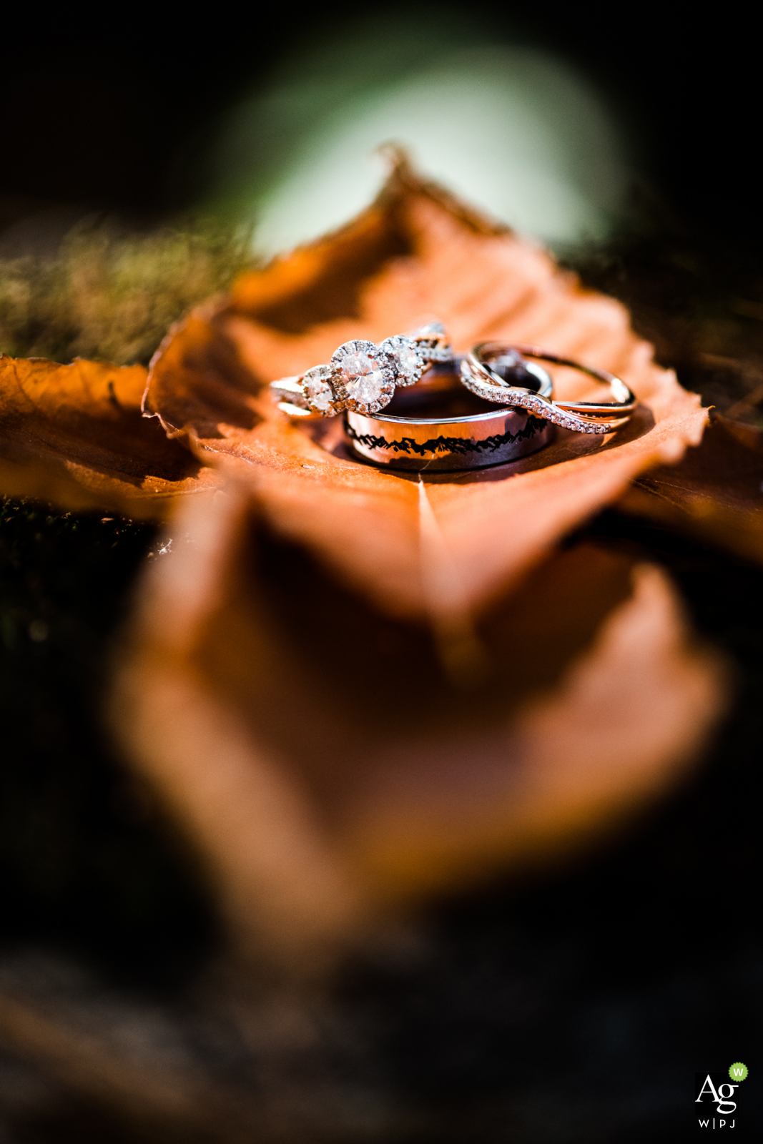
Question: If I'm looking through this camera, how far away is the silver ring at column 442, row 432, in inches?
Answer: That's 3.9 inches.

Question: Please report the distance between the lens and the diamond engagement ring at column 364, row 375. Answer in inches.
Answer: The diamond engagement ring at column 364, row 375 sits about 4.2 inches away.

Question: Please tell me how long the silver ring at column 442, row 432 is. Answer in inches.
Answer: It measures roughly 0.9 inches.

